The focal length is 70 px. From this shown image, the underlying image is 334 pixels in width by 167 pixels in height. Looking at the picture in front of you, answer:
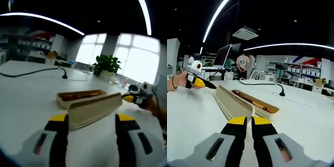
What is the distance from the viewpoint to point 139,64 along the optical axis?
1810 millimetres

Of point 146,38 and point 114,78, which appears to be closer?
point 114,78

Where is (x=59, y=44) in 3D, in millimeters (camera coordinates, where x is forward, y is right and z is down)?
(4297, -1704, -2638)

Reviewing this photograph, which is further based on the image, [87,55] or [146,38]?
[87,55]

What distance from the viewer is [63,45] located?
4.53 m

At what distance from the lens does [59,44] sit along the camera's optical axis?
4.32 metres

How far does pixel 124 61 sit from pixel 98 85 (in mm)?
2286

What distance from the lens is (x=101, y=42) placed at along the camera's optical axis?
2.98m

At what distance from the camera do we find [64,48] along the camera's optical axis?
4.61 m

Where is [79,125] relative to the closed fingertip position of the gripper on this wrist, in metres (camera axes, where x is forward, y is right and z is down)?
(0.010, -0.023, 0.037)

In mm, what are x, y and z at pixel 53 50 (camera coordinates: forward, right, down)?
(4173, -2016, -2148)

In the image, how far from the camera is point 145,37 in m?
1.52

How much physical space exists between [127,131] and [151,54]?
2784mm

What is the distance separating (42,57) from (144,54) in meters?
3.67

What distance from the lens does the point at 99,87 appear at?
1.654 ft

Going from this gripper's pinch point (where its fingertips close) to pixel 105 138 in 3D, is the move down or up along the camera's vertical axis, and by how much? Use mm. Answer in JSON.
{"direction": "down", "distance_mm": 66}

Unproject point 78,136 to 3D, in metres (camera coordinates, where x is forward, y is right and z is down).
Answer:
(0.110, -0.013, 0.100)

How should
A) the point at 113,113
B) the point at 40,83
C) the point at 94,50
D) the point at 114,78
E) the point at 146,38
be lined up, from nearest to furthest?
1. the point at 113,113
2. the point at 40,83
3. the point at 114,78
4. the point at 146,38
5. the point at 94,50

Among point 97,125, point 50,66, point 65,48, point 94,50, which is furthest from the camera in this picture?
point 65,48

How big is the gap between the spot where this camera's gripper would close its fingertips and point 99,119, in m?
0.07

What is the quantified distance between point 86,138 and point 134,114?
0.791ft

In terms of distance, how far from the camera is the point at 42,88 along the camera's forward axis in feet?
0.83

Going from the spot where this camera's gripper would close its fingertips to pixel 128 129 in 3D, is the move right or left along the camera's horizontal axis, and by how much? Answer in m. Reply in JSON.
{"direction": "right", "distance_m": 0.037}

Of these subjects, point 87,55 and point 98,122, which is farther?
point 87,55

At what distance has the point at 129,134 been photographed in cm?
5.1

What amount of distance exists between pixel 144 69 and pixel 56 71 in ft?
8.04

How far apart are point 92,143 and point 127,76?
2558 mm
